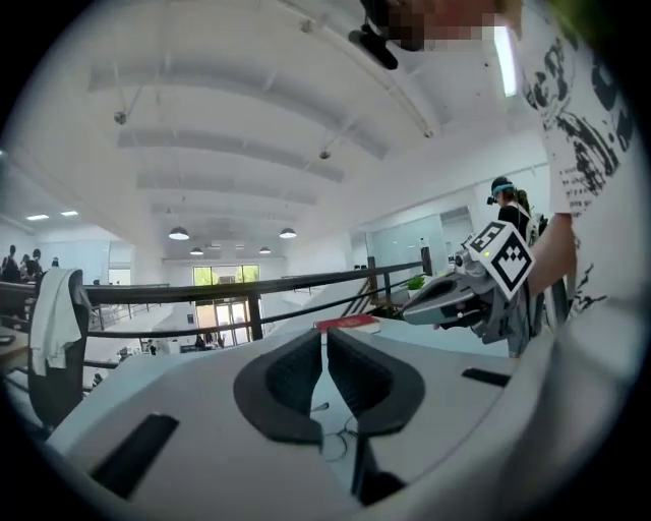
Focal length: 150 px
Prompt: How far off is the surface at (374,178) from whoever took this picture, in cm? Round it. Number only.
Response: 384

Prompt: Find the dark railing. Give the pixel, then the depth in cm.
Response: (254,290), 84 cm

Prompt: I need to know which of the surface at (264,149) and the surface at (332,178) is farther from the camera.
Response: surface at (332,178)

